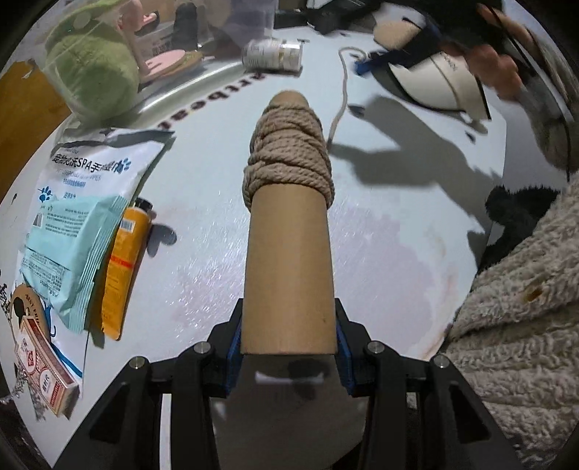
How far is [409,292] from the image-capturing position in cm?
15.0

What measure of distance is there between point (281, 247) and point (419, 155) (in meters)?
0.214

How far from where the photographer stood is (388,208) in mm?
178

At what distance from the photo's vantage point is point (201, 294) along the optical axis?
0.143 m

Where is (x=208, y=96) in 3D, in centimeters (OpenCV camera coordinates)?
(-10.2, -17.9, 23.5)

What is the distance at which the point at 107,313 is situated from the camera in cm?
12.3

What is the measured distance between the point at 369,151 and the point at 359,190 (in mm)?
53

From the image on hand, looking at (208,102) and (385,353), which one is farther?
(208,102)

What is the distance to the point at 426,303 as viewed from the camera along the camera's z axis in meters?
0.147

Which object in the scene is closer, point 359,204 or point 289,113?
point 289,113

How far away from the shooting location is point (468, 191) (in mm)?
197

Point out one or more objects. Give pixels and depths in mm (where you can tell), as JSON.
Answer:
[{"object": "white jar", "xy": [274, 56], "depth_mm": 231}, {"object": "white pouch", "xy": [95, 169]}, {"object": "clear plastic container", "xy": [80, 67]}, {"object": "orange tube", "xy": [124, 268], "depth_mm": 133}, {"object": "fuzzy cream sleeve", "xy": [519, 327]}, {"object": "white cap", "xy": [442, 85], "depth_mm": 224}]

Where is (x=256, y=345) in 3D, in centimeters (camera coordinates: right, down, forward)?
(-1.2, 4.1, 7.5)

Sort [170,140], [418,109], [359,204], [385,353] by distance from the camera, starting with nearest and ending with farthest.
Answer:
[385,353] < [359,204] < [170,140] < [418,109]

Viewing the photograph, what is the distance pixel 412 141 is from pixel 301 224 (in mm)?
217

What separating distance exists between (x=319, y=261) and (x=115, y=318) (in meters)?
0.156

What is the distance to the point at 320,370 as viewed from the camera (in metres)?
0.127

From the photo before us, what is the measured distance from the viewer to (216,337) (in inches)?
3.20
